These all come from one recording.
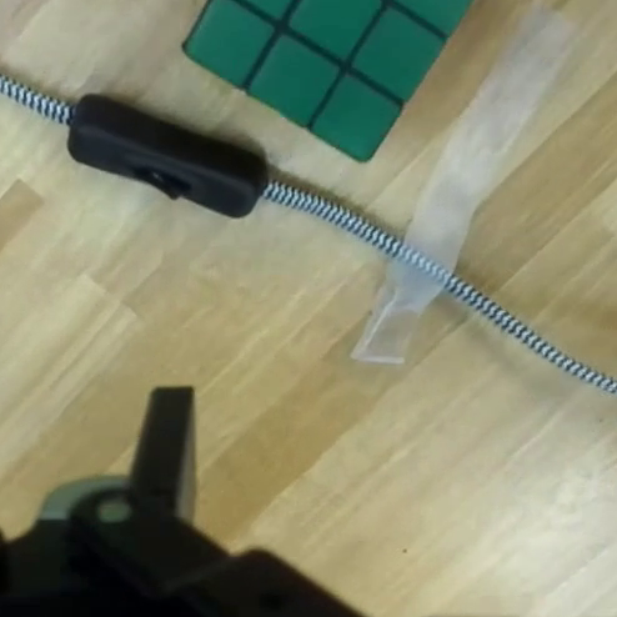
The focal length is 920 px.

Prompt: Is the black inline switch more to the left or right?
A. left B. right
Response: A

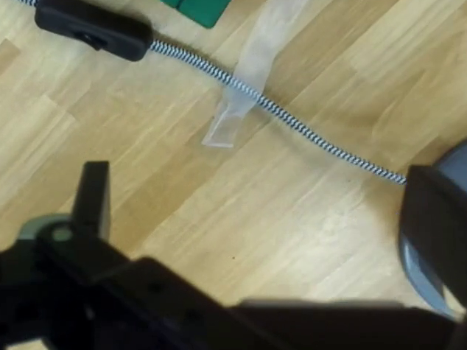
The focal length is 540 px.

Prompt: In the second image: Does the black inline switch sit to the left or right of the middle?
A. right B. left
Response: B

